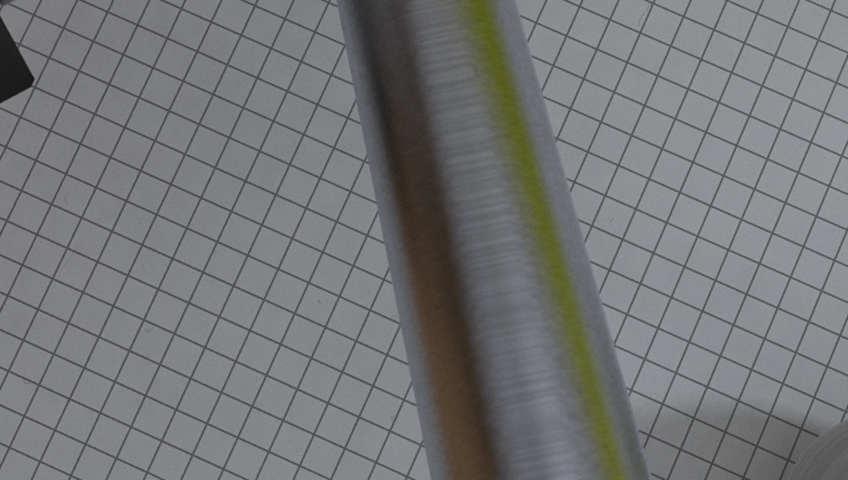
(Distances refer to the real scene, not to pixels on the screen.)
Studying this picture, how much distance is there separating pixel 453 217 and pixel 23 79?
0.14 metres

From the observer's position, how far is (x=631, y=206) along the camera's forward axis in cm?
49.3

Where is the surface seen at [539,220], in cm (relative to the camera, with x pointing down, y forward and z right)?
(-0.4, 29.2, 2.3)

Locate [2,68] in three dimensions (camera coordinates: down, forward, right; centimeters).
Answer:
(-4.2, 37.1, -10.4)

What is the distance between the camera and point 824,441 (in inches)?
17.43

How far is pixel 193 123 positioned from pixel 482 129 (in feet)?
0.70

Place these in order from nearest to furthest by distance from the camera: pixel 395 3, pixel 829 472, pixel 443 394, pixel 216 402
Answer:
pixel 443 394 → pixel 395 3 → pixel 829 472 → pixel 216 402

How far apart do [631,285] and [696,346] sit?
0.03 m

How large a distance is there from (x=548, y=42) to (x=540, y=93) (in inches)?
7.01

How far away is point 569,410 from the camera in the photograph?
0.879ft

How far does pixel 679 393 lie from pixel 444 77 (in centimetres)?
21.0

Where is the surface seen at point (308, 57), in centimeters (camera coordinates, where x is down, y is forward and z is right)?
(-6.1, 49.8, -3.8)

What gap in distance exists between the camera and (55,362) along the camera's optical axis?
19.18 inches

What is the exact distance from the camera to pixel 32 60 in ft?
1.64

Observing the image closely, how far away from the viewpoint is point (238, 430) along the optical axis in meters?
0.48

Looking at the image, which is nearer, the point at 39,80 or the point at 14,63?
the point at 14,63

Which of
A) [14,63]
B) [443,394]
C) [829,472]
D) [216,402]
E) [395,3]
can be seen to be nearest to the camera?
[443,394]

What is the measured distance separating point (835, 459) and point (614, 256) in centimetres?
10.0

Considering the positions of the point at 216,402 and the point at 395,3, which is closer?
the point at 395,3

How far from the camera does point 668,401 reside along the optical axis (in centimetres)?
48.5

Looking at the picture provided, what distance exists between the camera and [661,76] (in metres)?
0.50

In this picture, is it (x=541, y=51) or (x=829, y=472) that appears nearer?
(x=829, y=472)

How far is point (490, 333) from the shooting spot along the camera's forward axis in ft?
0.91
